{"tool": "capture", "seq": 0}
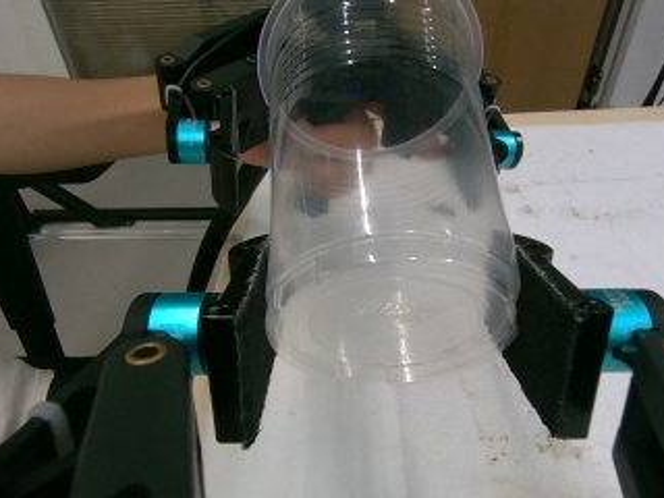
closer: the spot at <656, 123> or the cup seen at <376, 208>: the cup seen at <376, 208>
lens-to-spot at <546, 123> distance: 21 inches
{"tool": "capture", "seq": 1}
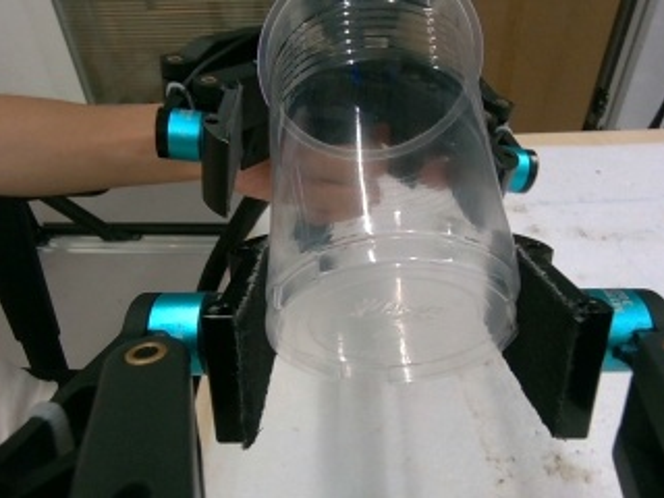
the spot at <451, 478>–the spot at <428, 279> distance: 7 inches
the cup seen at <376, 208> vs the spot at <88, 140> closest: the cup seen at <376, 208>
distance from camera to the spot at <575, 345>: 3 inches
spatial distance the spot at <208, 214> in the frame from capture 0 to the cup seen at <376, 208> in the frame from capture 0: 58 inches
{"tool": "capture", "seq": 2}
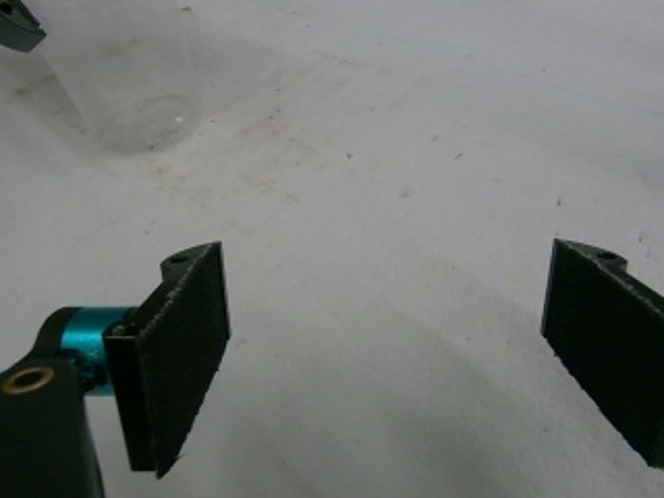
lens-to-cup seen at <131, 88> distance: 7 inches
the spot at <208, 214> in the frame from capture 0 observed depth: 59 inches
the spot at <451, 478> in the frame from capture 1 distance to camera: 8 inches
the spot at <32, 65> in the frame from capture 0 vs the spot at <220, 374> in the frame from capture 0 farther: the spot at <32, 65> in the frame from capture 0
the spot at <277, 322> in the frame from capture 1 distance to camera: 3 inches
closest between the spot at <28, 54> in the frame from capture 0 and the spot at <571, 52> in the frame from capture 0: the spot at <571, 52> in the frame from capture 0
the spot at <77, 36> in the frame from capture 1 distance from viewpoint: 80 inches
